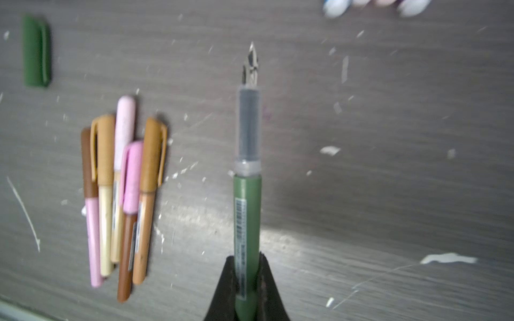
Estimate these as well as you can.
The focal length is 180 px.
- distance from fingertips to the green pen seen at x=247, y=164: 55 millimeters
